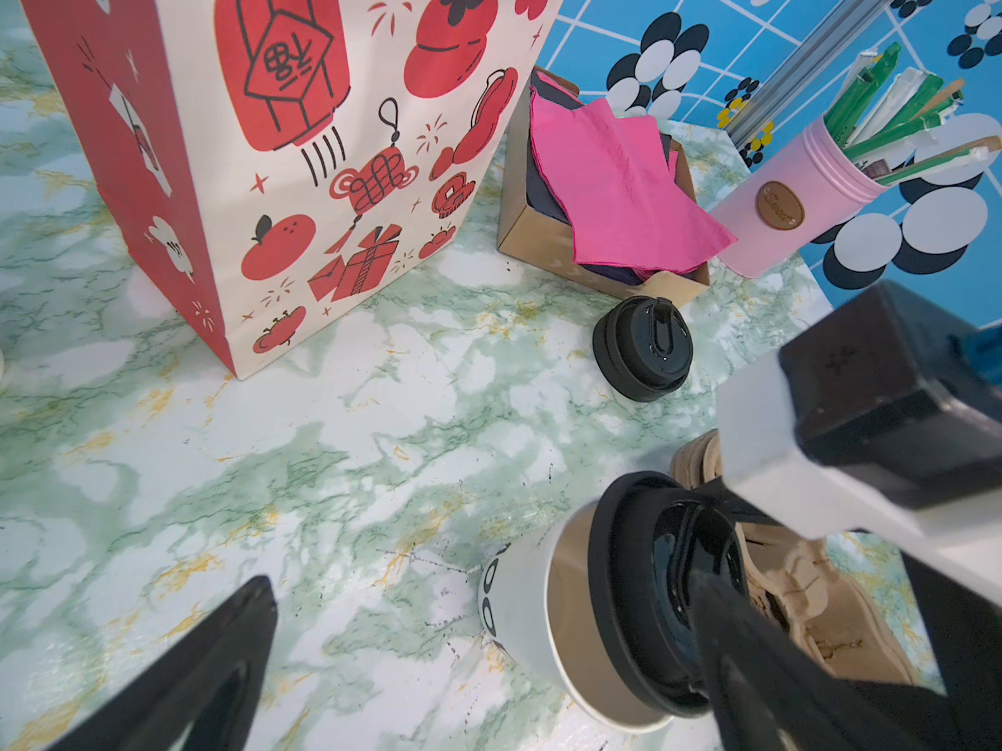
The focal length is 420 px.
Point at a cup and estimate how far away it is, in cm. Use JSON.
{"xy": [807, 188], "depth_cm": 45.7}
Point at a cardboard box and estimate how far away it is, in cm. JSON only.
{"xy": [533, 235], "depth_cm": 38.0}
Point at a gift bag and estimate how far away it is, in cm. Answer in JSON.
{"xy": [288, 130], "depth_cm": 15.3}
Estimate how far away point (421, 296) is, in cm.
35.1
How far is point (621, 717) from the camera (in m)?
0.172
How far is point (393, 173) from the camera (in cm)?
22.6
